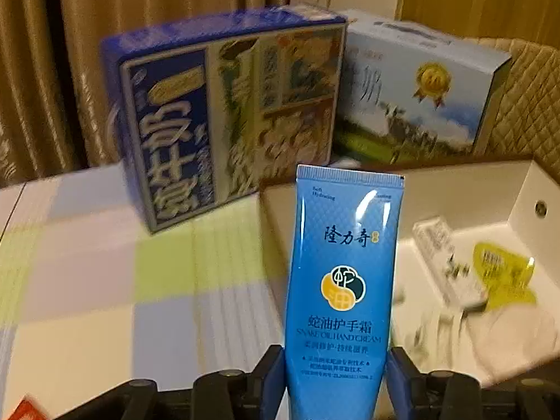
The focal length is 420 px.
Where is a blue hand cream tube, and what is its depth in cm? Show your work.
Pixel: (346, 211)
Opposite edges: (286, 313), (389, 323)
Size in pixels = √((389 - 286)² + (323 - 313)²) = 103 px
Physical size ≈ 3.8 cm
Distance = focal length · physical size / size in pixels = 420 · 3.8 / 103 = 15.5 cm
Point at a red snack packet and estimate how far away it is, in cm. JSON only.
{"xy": [25, 417], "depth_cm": 26.1}
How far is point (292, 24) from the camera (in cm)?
40.8
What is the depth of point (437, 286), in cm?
44.1
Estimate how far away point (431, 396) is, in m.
0.103
